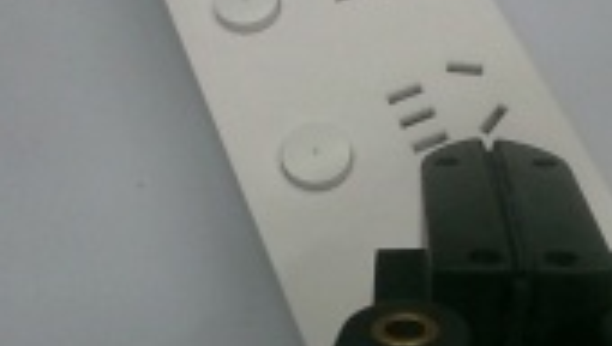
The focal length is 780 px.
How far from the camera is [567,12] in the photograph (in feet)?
0.692

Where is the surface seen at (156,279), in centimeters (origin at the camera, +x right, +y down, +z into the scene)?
(-3.4, 2.5, 19.0)

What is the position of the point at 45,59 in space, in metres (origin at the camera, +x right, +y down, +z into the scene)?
(-0.068, -0.029, 0.226)

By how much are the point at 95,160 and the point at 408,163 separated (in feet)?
0.288

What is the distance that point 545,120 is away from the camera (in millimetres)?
160

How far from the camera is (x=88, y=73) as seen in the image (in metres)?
0.221

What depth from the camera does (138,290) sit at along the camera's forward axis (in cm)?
18.9

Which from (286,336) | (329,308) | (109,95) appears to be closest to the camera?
(329,308)

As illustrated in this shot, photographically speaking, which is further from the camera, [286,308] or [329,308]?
[286,308]

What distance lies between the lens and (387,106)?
167 mm

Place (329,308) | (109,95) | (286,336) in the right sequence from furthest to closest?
(109,95), (286,336), (329,308)

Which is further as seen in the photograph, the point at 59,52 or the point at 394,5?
the point at 59,52

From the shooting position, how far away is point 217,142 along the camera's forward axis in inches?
8.10

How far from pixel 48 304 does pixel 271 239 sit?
6.5cm

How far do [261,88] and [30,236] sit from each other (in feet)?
0.232

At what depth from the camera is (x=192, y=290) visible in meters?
0.187

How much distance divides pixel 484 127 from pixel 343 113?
0.030m

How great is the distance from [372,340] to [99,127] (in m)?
0.152

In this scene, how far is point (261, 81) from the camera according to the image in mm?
174

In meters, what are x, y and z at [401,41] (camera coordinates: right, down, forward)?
(0.022, -0.029, 0.174)

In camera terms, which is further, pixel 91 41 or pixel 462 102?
pixel 91 41

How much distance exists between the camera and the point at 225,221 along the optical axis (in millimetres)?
195

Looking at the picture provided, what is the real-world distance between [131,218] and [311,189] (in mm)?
59
